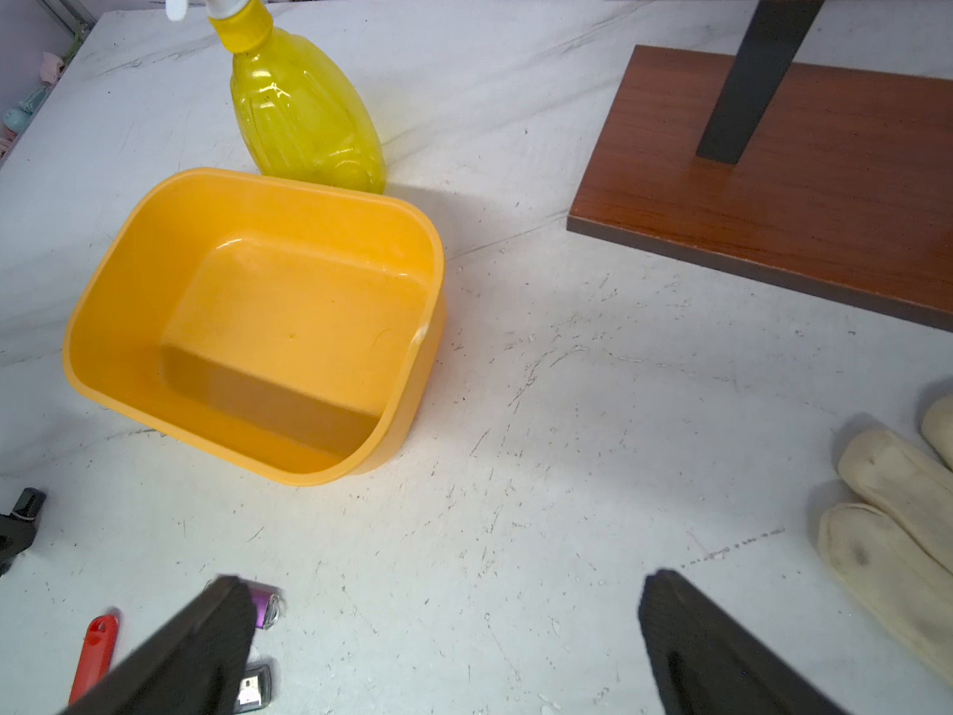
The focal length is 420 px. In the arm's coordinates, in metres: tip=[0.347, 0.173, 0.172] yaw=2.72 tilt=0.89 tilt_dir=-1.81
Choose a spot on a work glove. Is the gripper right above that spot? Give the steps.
Work glove: pixel (935, 508)
Spot straight below the gripper: (505, 570)
Offset right in the picture ≈ 0.204 m
Offset up in the picture ≈ 0.029 m
Picture right, in the arm's axes = (cos(yaw), sin(yaw)) = (cos(2.72), sin(2.72)) = (-0.912, 0.409)
Picture up, in the arm's axes = (-sin(yaw), cos(yaw)) = (-0.409, -0.912)
Move = offset right * picture right + offset up * picture up = 0.204 * (-0.912, 0.409) + 0.029 * (-0.409, -0.912) = (-0.198, 0.057) m
Target = tip + move = (0.347, 0.173) + (-0.198, 0.057) = (0.149, 0.230) m
Distance to move = sqrt((-0.198)^2 + 0.057^2) = 0.206 m
Lined up (within 0.02 m)? 0.206 >= 0.02, so no
